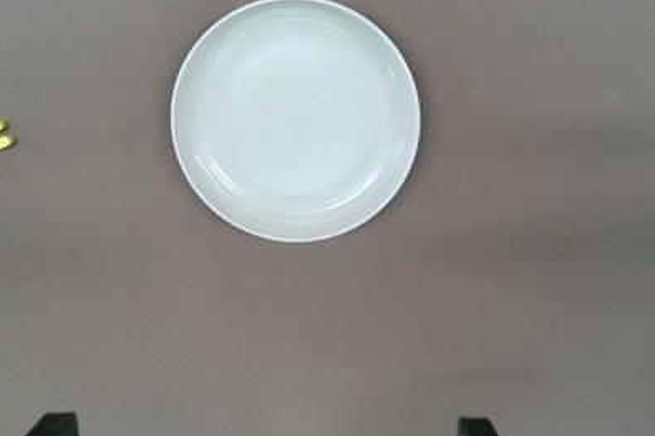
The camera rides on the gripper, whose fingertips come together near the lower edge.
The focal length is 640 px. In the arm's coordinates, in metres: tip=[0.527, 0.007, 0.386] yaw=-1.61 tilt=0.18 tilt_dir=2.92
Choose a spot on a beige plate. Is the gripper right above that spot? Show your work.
Beige plate: at (297, 118)
Going straight down, the gripper lands at: (312, 137)
Offset right in the image ≈ -0.013 m
Offset up in the image ≈ 0.017 m
Image right, in the arm's axes = (cos(yaw), sin(yaw)) = (cos(-1.61), sin(-1.61)) = (-0.039, -0.999)
Image up, in the arm's axes = (-sin(yaw), cos(yaw)) = (0.999, -0.039)
Move = offset right × image right + offset up × image up = -0.013 × (-0.039, -0.999) + 0.017 × (0.999, -0.039) = (0.017, 0.012) m
New position = tip + move = (0.527, 0.007) + (0.017, 0.012) = (0.544, 0.019) m
Distance to move = √(0.017² + 0.012²) = 0.021 m
Lined up (within 0.02 m)? 0.021 ≥ 0.02, so no
